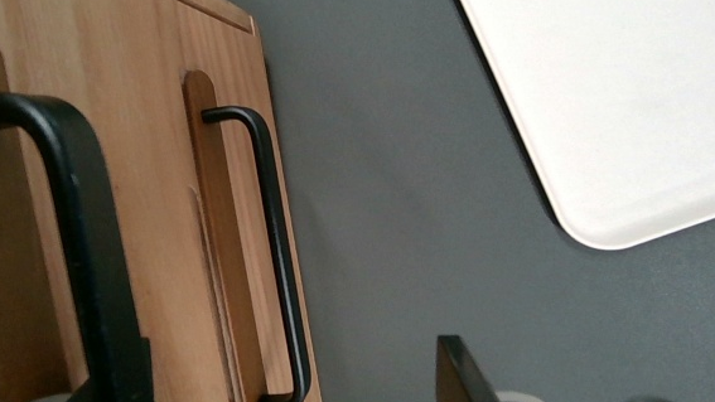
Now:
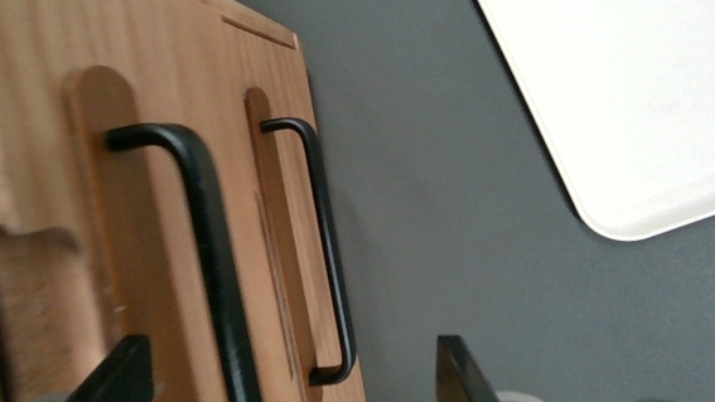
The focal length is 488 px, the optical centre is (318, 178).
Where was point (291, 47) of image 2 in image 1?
[246, 30]
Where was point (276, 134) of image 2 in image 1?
[222, 125]
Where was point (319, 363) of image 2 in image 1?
[270, 390]
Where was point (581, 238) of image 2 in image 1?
[560, 246]
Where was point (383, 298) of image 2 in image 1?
[346, 309]
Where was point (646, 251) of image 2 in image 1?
[628, 261]
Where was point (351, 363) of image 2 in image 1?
[305, 389]
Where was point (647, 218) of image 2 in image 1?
[630, 225]
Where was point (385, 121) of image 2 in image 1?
[350, 116]
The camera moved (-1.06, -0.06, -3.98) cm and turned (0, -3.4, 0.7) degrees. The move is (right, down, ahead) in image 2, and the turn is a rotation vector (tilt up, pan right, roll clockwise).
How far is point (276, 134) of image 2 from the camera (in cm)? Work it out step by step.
Match in image 1: (222, 125)
Lens distortion: small
With the camera's turn undone = (222, 125) rotated by (0, 3.4, -0.7) degrees = (251, 127)
Parallax in x = 251 − 276 = -25 px
Pixels from centre = 251 − 318 = -67 px
Depth = (focal length × move right − pixels from centre × move ahead) ÷ parallax = (488 × (-1.06) − (-67) × (-3.98)) ÷ (-25) = (-517.28 − 266.66) ÷ (-25) = -783.94 ÷ (-25) = 31.4 cm
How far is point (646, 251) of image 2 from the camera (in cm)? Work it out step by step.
Match in image 1: (628, 261)
Lens distortion: small
With the camera's turn undone = (628, 261) rotated by (0, 3.4, -0.7) degrees = (671, 260)
Parallax in x = 671 − 646 = 25 px
Pixels from centre = 671 − 318 = 353 px
Depth = (focal length × move right − pixels from centre × move ahead) ÷ parallax = (488 × (-1.06) − 353 × (-3.98)) ÷ 25 = (-517.28 − (-1404.94)) ÷ 25 = 887.66 ÷ 25 = 35.5 cm
